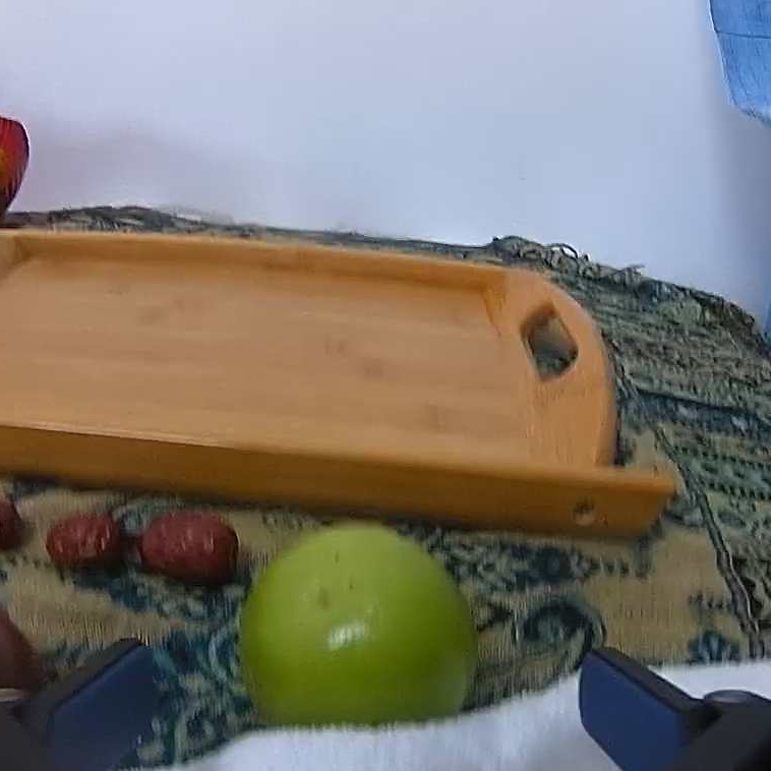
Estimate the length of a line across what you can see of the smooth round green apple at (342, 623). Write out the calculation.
Actual size ≈ 5.6 cm
Opposite edges: (238, 626), (474, 621)
Apparent size = √((474 − 238)² + (626 − 621)²) = 236 px
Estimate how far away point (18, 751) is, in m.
0.07
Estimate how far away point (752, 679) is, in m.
0.17
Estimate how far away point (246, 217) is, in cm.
74.7
